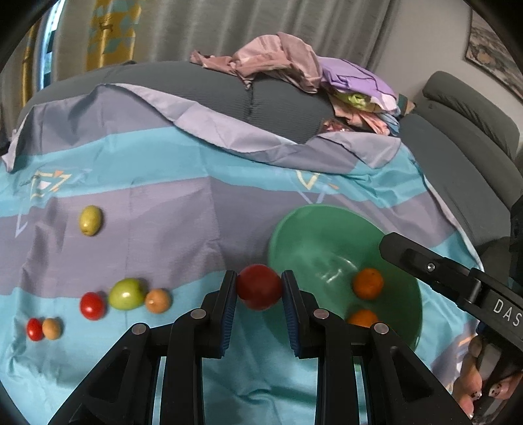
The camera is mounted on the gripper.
Operator: Would the gripper, opening to 4.3 centimeters, be too small for the red apple at <258, 287>? (yes/no)
Robot: No
Operator: Could you work out how the green apple at <126, 293> must move to reach the green bowl at <294, 229>, in terms of the camera's left/right, up/down and forward/back?
Robot: Right: 17.5 centimeters; up: 6.3 centimeters; forward: 8.0 centimeters
Operator: Image-space vertical direction needed to move the green apple at <126, 293> onto the yellow-green fruit at <91, 220>: up or down?
Robot: Up
